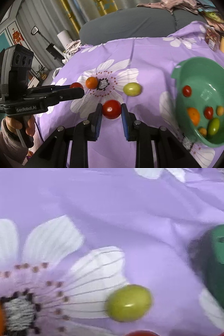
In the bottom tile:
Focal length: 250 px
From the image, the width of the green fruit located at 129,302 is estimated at 0.047 m.
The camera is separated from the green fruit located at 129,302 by 0.235 m.
